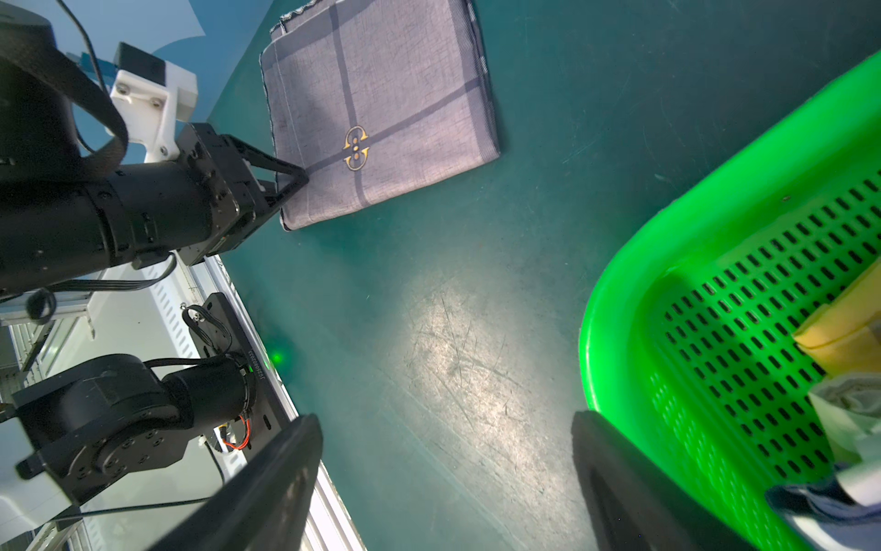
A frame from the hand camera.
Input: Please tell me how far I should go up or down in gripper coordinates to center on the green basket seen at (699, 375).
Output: Move 53 millimeters down.
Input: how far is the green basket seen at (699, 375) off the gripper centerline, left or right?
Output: Should be 159 millimeters to the right.
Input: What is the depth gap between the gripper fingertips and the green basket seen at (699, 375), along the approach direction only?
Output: About 81 millimeters along the axis.
